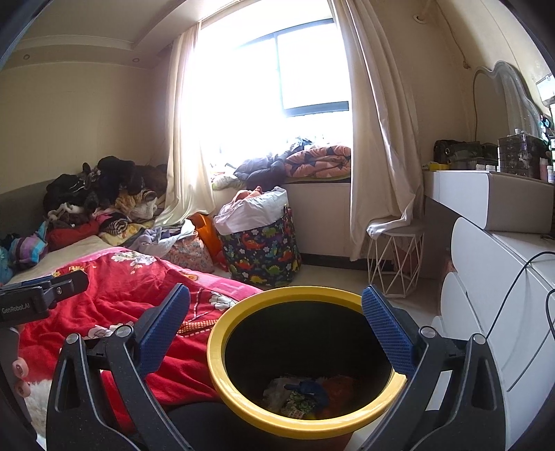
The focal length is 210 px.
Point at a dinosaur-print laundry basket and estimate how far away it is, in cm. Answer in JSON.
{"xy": [261, 256], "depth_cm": 130.2}
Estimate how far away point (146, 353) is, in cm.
6.3
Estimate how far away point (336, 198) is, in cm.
143.7
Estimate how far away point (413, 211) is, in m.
1.042
